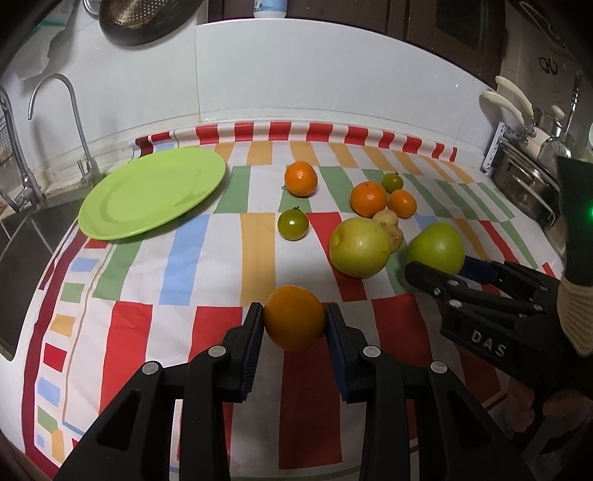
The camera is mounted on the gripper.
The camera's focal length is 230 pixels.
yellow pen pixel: yellow pen not visible
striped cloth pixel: (208, 266)
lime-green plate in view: yes
